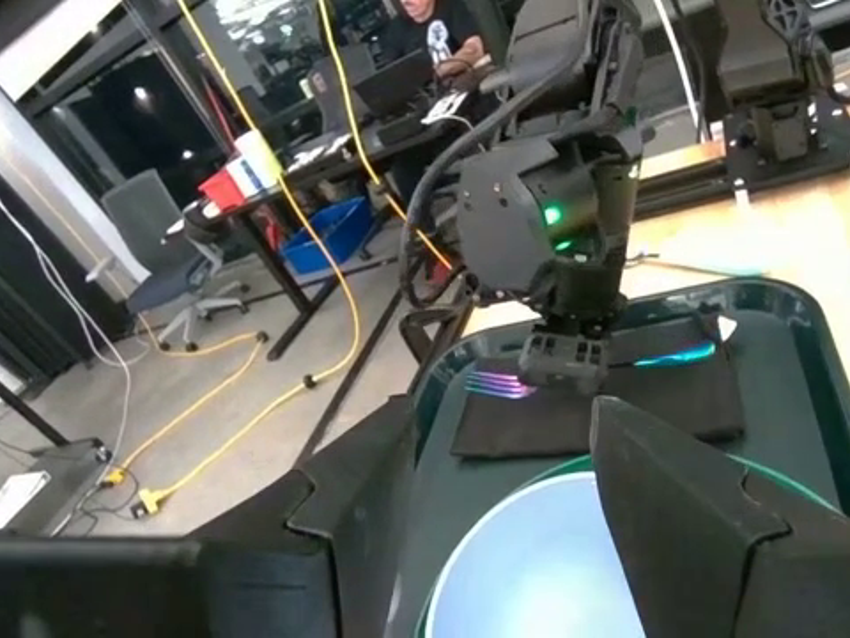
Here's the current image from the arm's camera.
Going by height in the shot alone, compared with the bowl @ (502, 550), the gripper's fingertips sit higher.
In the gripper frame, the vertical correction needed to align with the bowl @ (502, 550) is 17.5 cm down.
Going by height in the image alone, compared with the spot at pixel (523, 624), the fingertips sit higher.
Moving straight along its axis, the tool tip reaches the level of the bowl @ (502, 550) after 16.4 cm.
